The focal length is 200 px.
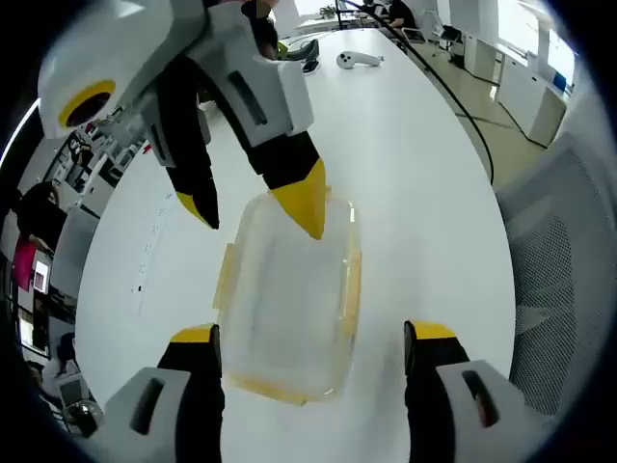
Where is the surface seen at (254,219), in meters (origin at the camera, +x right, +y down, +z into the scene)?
(-0.079, -0.016, 0.274)

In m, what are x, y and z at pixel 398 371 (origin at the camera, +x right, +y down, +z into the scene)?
(0.086, 0.140, 0.155)

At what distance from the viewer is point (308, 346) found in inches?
7.38

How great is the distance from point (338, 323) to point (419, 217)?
15.4 centimetres

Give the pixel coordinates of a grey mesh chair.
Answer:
(559,241)

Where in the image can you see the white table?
(405,154)

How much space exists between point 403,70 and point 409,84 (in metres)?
0.113

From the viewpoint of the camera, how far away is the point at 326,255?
0.752 ft

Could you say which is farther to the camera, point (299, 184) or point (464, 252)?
point (464, 252)

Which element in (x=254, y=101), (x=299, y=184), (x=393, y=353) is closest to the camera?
(x=254, y=101)

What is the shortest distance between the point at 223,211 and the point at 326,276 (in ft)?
0.624

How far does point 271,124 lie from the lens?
0.069 meters

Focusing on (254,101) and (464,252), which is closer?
(254,101)

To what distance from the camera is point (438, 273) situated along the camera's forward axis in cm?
18.9

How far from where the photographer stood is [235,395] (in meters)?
0.171

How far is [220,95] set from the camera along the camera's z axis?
0.063 meters

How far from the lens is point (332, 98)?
0.382m

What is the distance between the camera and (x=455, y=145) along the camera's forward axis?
0.260 meters

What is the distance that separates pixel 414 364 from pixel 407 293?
137 millimetres

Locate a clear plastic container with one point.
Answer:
[289, 299]
